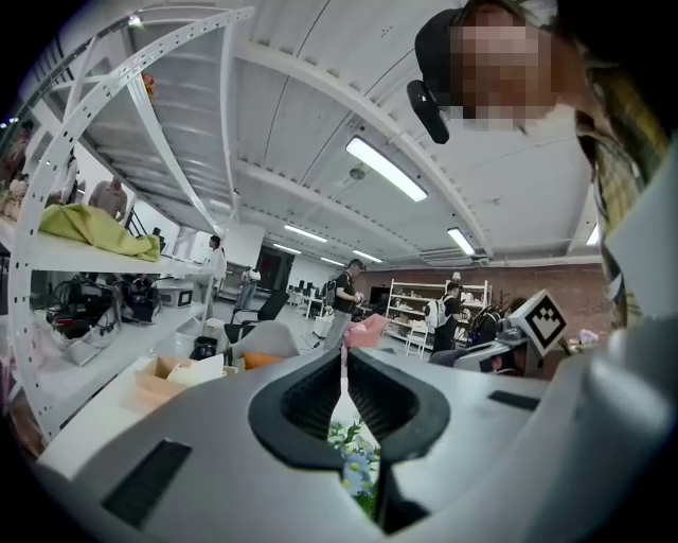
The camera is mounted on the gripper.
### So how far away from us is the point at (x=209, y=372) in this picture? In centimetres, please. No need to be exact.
27 centimetres

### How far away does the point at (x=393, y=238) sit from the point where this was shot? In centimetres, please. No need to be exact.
402 centimetres

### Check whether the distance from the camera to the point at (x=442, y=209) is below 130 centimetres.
No

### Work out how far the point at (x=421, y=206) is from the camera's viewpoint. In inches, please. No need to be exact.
103 inches

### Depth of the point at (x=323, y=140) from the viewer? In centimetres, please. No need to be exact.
174 centimetres

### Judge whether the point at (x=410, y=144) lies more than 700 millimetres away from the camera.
Yes

